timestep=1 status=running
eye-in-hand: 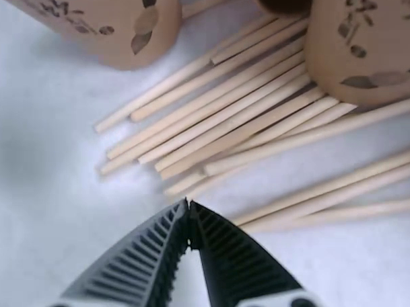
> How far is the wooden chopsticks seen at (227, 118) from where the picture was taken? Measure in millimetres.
Maybe 142 mm.
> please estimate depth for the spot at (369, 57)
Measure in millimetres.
The camera is 98 mm from the spot at (369, 57).
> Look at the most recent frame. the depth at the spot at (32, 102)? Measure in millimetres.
Approximately 158 mm.
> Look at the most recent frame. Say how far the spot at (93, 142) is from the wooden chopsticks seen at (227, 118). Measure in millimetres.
About 67 mm apart.
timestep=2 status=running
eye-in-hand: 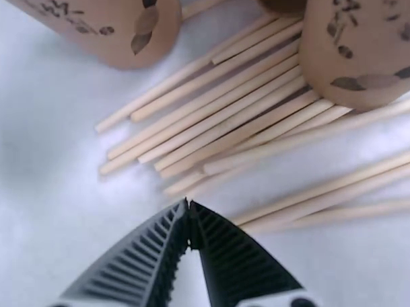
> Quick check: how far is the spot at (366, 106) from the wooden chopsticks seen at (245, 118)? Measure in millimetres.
Straight line: 52 mm.
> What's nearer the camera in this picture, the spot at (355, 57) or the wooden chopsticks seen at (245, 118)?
The spot at (355, 57) is the nearer one.
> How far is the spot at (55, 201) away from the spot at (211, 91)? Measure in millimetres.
Looks like 93 mm.
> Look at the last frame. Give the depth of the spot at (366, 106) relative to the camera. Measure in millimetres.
The spot at (366, 106) sits about 132 mm away.
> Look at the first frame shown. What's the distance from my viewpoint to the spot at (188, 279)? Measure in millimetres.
137 mm, roughly.
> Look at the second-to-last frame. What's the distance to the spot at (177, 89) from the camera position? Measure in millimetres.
147 mm from the camera.
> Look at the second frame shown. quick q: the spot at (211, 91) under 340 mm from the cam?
Yes
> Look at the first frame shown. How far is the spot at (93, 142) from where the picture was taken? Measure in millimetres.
152 mm.
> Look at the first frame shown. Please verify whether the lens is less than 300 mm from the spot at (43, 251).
Yes
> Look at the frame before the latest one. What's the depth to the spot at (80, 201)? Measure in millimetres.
I'd estimate 148 mm.
